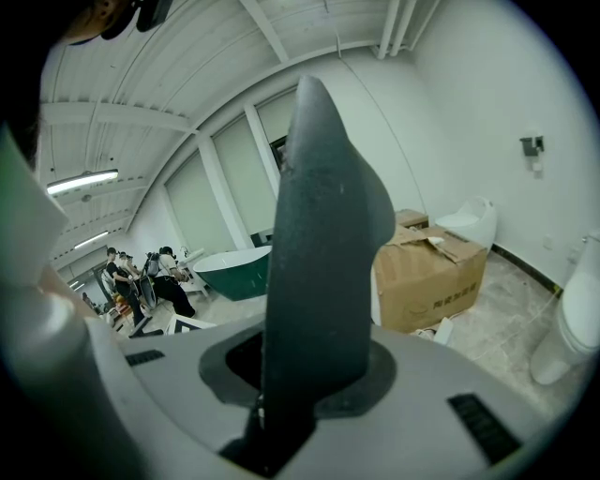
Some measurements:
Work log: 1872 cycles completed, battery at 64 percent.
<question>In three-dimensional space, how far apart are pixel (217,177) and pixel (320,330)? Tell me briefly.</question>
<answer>Looks like 2.45 meters.</answer>
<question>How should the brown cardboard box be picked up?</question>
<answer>Support it from underneath with a firm hold on both sides, rather than lifting it by its top flaps.</answer>
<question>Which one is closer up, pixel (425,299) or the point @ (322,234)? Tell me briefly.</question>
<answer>Going with the point @ (322,234).</answer>
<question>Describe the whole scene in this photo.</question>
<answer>A fisheye view shows a bright room with white walls, a white ceiling and a pale tiled floor, with a tall dark grey tapered piece standing up in the foreground. Behind it are a green and white bathtub, a brown cardboard box and white toilets. A group of people is gathered in the background on the left.</answer>
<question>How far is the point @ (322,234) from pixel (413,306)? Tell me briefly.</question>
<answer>About 0.90 meters apart.</answer>
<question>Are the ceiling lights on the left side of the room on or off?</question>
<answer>On</answer>
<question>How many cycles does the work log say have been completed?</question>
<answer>1872 cycles</answer>
